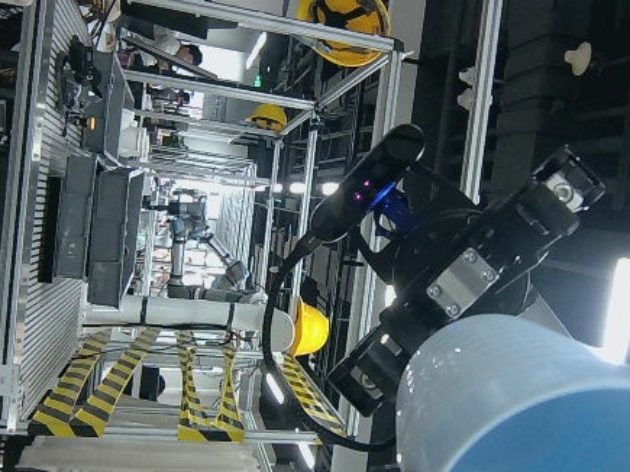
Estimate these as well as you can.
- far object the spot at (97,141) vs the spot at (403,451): The spot at (97,141)
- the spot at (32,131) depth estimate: 176 cm
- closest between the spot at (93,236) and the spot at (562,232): The spot at (562,232)
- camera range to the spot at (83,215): 207 cm
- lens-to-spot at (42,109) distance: 184 cm
